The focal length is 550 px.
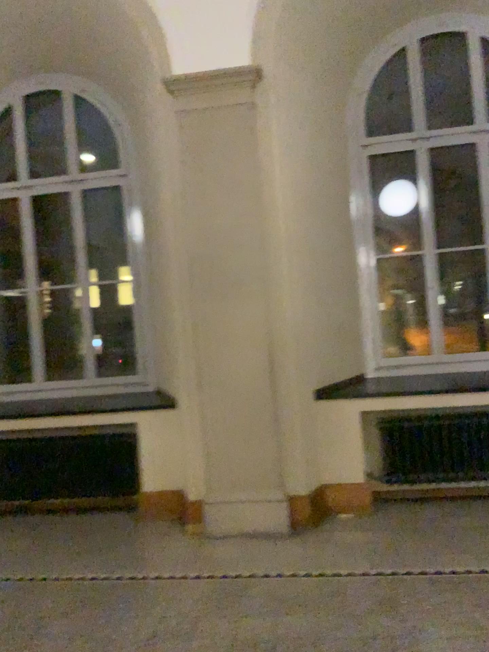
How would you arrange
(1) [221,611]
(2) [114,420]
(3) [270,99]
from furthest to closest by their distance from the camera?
(2) [114,420]
(3) [270,99]
(1) [221,611]

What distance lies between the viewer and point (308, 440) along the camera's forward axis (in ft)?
13.4

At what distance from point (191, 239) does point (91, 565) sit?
2283mm

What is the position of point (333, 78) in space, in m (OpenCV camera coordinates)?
(0.81, -2.16, 4.91)

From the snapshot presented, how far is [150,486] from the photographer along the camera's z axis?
4.44 meters

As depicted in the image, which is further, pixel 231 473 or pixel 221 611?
pixel 231 473

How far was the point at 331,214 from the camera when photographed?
16.0 ft

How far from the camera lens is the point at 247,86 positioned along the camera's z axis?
395 cm

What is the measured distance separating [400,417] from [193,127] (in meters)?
2.77

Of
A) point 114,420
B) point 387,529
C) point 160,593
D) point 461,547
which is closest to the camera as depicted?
point 160,593

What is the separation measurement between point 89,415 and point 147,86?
2.66 metres

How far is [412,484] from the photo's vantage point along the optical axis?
14.0ft

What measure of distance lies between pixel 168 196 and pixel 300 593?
2.76 meters

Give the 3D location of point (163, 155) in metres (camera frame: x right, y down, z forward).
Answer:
(-0.60, -1.21, 4.04)

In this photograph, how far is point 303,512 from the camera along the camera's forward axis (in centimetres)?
391

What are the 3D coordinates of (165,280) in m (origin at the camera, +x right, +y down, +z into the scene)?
(-0.59, -0.29, 4.10)

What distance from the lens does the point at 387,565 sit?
3.20 m

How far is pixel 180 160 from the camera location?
3.96 m

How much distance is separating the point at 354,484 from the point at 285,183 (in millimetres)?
2358

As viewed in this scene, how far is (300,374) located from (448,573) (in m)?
1.60

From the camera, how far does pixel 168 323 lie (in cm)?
413

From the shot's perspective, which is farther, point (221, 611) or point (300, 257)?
point (300, 257)

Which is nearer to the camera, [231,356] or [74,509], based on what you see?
[231,356]
